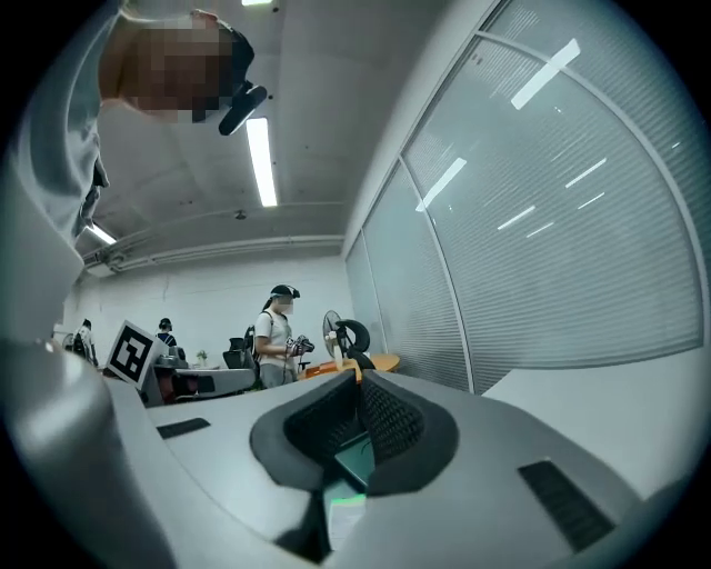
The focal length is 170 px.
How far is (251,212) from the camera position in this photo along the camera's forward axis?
3.012m

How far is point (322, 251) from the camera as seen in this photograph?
3.636 meters

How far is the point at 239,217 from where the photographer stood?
2.240 meters

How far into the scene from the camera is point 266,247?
9.790ft

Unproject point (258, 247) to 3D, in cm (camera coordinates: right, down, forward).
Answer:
(-189.4, -75.1, 294.3)

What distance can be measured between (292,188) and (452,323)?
346.5 centimetres

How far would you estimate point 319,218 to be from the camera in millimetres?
3624

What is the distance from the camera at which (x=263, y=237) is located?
10.793 ft

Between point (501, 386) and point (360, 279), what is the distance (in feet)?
7.562

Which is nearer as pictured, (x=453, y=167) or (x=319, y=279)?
(x=453, y=167)

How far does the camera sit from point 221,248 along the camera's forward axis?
8.781 ft

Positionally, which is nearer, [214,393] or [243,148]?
[214,393]

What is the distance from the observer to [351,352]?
2.442 feet

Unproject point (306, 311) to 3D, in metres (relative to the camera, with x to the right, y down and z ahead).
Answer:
(-0.980, 0.497, 3.179)

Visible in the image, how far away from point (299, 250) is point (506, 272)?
11.678 feet

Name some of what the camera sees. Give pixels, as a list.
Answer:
- green box [356,458]

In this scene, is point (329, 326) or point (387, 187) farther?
point (329, 326)

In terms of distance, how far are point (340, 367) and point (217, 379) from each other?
5.257 ft
